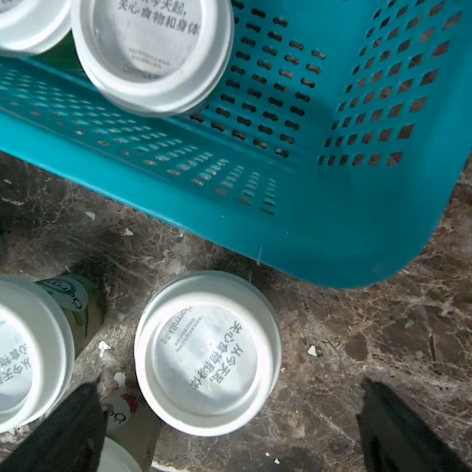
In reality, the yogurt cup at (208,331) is 2.7 inches wide.
